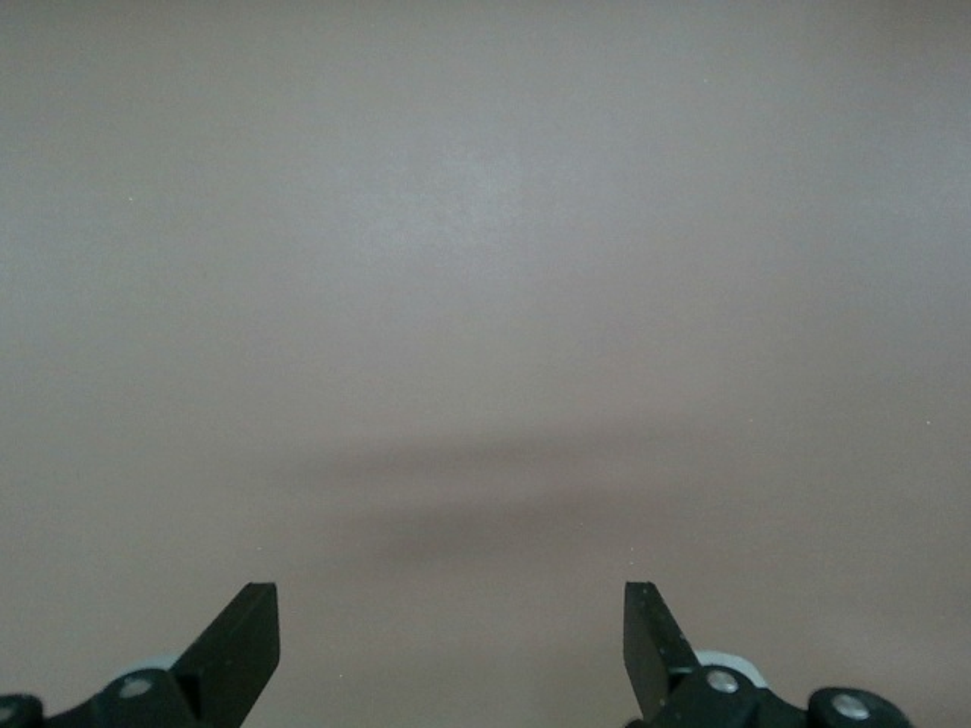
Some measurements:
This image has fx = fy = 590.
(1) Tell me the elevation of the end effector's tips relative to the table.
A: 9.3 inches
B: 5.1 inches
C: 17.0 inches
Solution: C: 17.0 inches
